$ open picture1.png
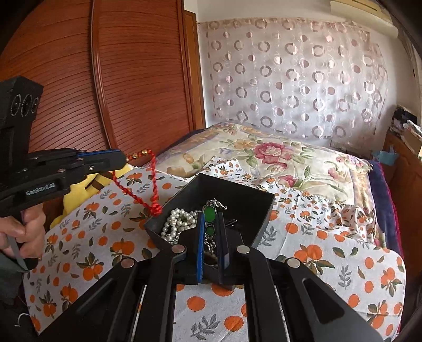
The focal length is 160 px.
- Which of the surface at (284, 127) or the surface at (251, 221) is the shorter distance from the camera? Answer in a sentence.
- Between the surface at (284, 127) and the surface at (251, 221), the one more in the foreground is the surface at (251, 221).
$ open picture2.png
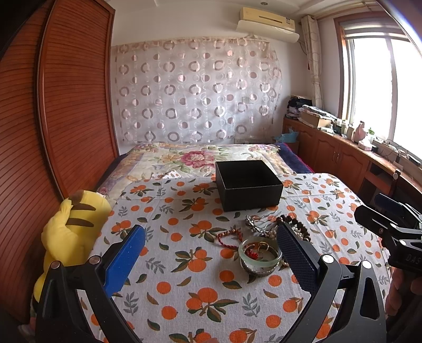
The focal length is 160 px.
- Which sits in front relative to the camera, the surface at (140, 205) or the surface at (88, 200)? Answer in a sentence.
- Weighing the surface at (140, 205) against the surface at (88, 200) for camera distance, the nearer is the surface at (140, 205).
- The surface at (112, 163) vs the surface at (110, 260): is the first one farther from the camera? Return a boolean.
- True
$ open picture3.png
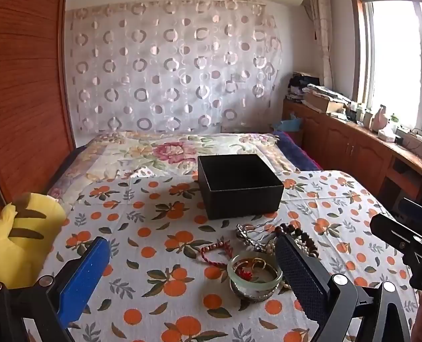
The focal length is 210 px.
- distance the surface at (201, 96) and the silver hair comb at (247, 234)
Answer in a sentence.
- The vector from the surface at (201, 96) to the silver hair comb at (247, 234) has a length of 200.2 cm.
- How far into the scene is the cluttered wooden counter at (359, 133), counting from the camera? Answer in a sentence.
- The depth of the cluttered wooden counter at (359, 133) is 123.6 cm.
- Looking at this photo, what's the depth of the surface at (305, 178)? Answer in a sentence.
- In this image, the depth of the surface at (305, 178) is roughly 46.1 cm.
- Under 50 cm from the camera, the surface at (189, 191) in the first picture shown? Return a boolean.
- True
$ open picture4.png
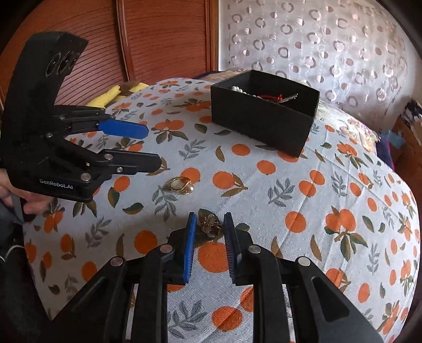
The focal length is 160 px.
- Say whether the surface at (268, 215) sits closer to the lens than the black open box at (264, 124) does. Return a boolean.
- True
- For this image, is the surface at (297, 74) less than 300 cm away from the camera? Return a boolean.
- True
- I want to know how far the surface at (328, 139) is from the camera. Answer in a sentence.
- The camera is separated from the surface at (328, 139) by 20.0 cm.
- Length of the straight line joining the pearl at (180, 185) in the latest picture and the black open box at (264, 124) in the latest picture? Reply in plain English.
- Straight-line distance, the pearl at (180, 185) in the latest picture to the black open box at (264, 124) in the latest picture: 11.3 cm.
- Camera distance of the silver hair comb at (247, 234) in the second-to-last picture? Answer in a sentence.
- The image puts the silver hair comb at (247, 234) in the second-to-last picture at a depth of 28.5 cm.
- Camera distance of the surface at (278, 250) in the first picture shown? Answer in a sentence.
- The camera is separated from the surface at (278, 250) in the first picture shown by 19.5 cm.
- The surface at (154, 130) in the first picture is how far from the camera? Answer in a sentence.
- The distance between the lens and the surface at (154, 130) in the first picture is 101.6 cm.
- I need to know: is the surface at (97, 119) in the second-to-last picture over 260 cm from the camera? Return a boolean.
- False
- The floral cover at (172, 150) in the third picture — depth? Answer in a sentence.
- The floral cover at (172, 150) in the third picture lies at roughly 124.8 cm from the camera.
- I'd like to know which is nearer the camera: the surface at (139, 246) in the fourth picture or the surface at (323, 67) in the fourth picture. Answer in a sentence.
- Measured from the camera, the closer of the surface at (139, 246) in the fourth picture and the surface at (323, 67) in the fourth picture is the surface at (139, 246) in the fourth picture.
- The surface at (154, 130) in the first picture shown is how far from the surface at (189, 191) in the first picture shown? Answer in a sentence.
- distance from the surface at (189, 191) in the first picture shown to the surface at (154, 130) in the first picture shown is roughly 90.7 cm
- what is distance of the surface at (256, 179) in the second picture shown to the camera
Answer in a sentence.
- The distance between the lens and the surface at (256, 179) in the second picture shown is 42.0 cm.
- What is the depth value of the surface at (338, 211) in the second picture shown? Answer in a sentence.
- Measured from the camera, the surface at (338, 211) in the second picture shown is 31.0 cm away.
